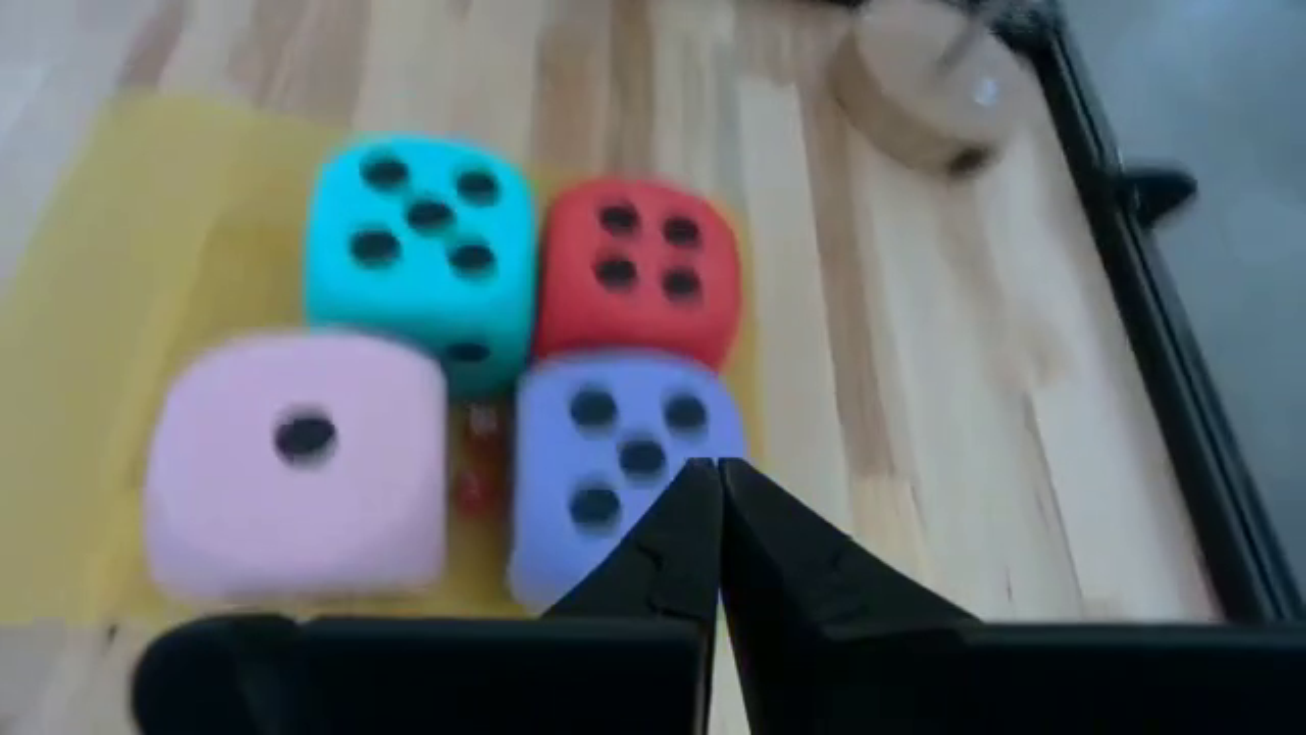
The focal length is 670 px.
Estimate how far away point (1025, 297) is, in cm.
42.8
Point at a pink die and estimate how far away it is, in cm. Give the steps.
Location: (296, 450)
Edge pixels: (295, 335), (295, 593)
Apparent size = 593 - 335 = 258 px
Physical size ~ 7.7 cm
Depth = focal length * physical size / apparent size = 670 * 7.7 / 258 = 20.0 cm
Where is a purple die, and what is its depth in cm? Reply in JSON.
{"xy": [623, 411], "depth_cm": 22.6}
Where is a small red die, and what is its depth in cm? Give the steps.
Location: (641, 252)
Edge pixels: (543, 266), (739, 277)
Apparent size = sqrt((739 - 543)**2 + (277 - 266)**2) = 196 px
Physical size ~ 7.7 cm
Depth = focal length * physical size / apparent size = 670 * 7.7 / 196 = 26.3 cm
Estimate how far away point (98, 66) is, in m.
0.316
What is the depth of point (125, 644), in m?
0.228
